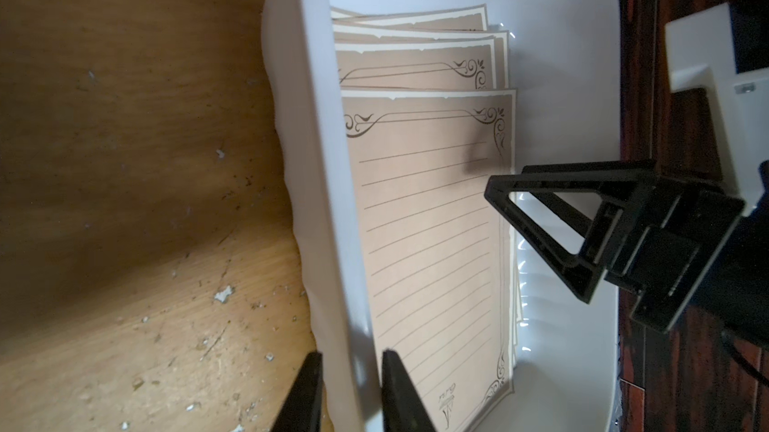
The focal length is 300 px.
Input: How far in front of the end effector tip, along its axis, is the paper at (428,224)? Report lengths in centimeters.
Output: Estimated 10.0 centimeters.
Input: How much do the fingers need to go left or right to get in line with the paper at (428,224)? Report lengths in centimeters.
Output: Something like 5.2 centimeters right.
